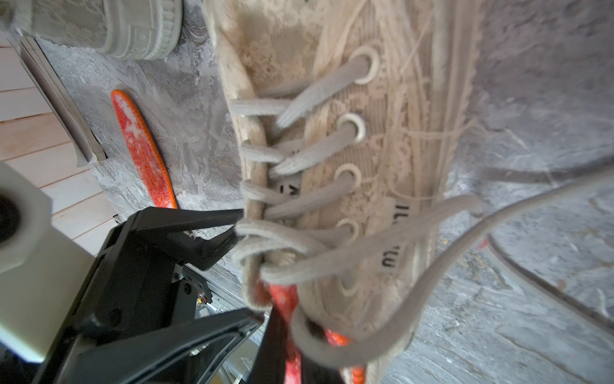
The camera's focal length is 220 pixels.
Depth of the point at column 508, row 20 from the viewer? Give it in m. Digits only. -> 0.076
Range to the point at column 507, row 352? Give it in m. Digits only. -> 0.139
Looking at this photo, what's the depth of the point at column 112, row 158? Give it in m. Digits only. -> 0.380
From this vantage point, how far off is the point at column 304, row 292? Give it in m. Digits only. -> 0.074
Which one is more in the foreground, the point at column 397, row 33 or the point at column 56, row 24? -> point at column 397, row 33
Give the depth of the point at column 192, row 226 relative to the camera. Give it in m. Digits only. -> 0.151
